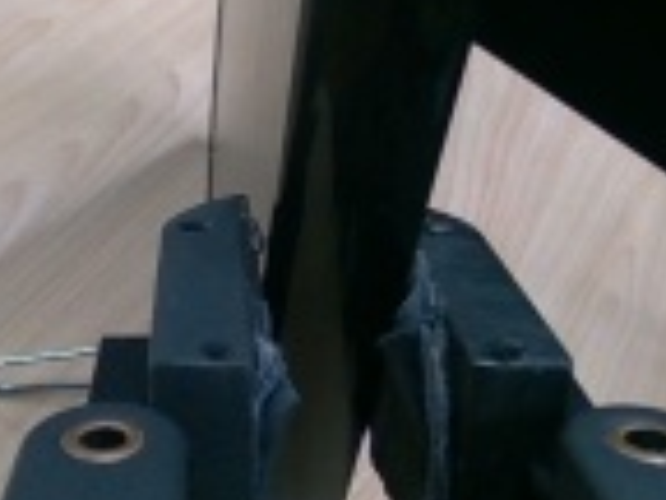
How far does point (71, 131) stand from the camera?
0.40 metres

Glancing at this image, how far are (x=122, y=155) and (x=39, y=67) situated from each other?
58 mm

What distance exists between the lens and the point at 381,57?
0.08 meters

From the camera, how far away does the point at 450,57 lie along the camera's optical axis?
7.7 centimetres

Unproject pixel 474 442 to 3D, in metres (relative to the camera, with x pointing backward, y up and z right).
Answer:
(-0.080, -0.015, 0.011)

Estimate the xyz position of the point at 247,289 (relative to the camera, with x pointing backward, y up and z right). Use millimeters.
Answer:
(-94, -4, -8)

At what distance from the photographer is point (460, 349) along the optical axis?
0.08 m

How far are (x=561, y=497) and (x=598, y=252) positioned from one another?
1.522 ft

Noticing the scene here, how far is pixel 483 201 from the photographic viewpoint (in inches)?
19.95

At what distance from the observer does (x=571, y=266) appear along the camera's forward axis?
504 millimetres

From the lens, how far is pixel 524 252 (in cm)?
49.3

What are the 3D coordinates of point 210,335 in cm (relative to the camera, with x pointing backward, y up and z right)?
(-8.3, -0.7, -1.0)

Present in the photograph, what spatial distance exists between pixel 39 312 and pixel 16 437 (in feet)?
0.17

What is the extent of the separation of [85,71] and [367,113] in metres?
0.38

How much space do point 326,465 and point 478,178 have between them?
0.43 m

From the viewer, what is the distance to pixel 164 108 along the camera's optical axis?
0.44 metres

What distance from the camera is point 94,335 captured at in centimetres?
33.6
